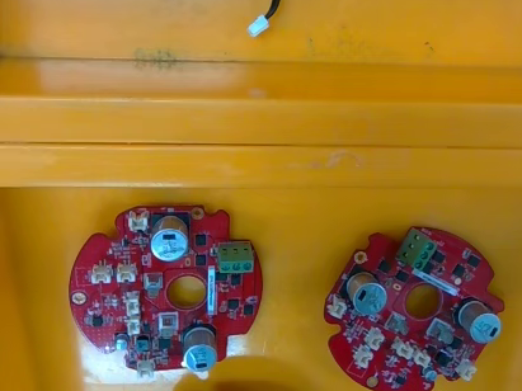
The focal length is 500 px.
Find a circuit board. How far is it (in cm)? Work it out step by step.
Location: (384, 334)
Edge pixels: (368, 387), (460, 239)
Span in pixels = √((460 − 368)² + (387 − 239)²) = 174 px
Real span ≈ 9.1 cm
Depth = focal length × real span / span in pixels = 500 × 9.1 / 174 = 26.1 cm
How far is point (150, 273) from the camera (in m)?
0.237
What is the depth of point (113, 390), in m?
0.272
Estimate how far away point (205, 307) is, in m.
0.250
